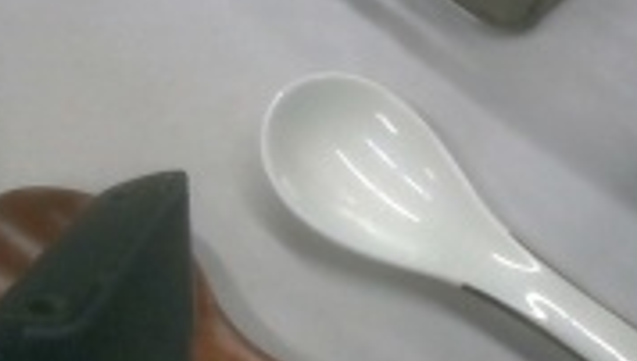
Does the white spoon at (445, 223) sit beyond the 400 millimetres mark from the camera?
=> no
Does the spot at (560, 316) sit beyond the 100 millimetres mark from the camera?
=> yes
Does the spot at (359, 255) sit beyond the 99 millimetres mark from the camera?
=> yes
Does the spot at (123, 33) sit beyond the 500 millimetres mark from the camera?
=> no
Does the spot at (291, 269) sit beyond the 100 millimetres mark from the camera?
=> yes
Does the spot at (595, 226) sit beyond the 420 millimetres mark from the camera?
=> no
